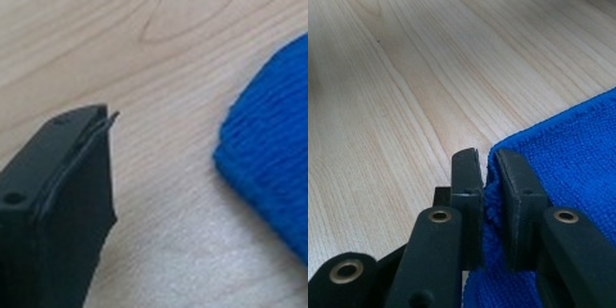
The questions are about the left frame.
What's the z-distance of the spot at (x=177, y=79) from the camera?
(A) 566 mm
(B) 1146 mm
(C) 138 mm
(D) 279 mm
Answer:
(C)
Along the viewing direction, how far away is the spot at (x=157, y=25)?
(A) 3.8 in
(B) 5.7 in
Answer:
(B)
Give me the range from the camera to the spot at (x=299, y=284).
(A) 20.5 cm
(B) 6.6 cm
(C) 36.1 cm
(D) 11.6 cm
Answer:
(D)
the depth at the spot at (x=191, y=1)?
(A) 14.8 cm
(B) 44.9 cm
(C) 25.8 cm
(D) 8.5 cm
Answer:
(A)
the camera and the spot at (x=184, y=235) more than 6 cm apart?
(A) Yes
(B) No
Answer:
(A)
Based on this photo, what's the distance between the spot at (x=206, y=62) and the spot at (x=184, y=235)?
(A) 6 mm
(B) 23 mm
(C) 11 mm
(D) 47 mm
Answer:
(D)
